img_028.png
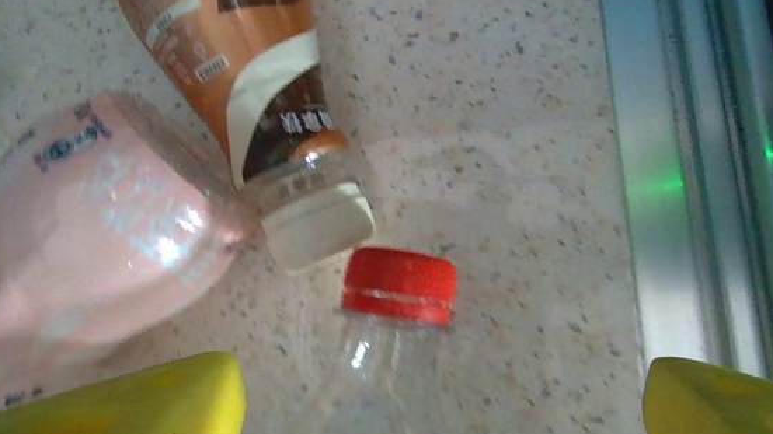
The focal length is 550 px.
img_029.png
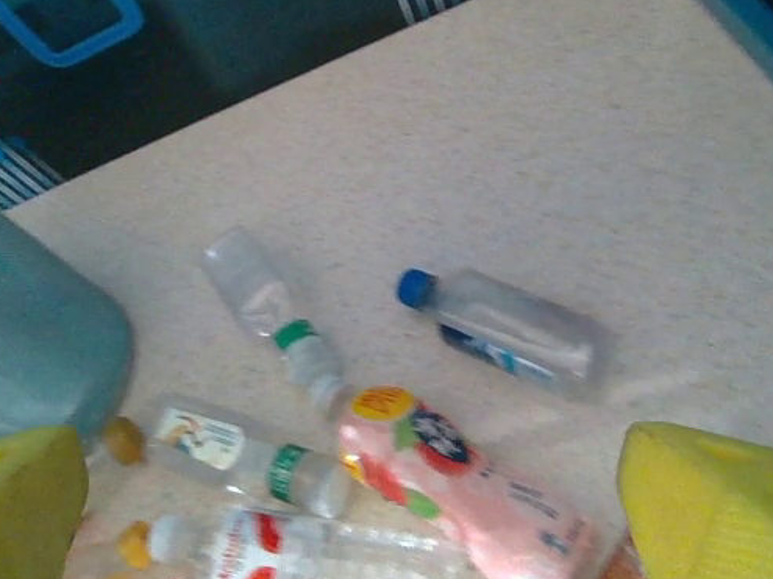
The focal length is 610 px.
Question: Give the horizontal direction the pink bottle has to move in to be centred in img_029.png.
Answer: left

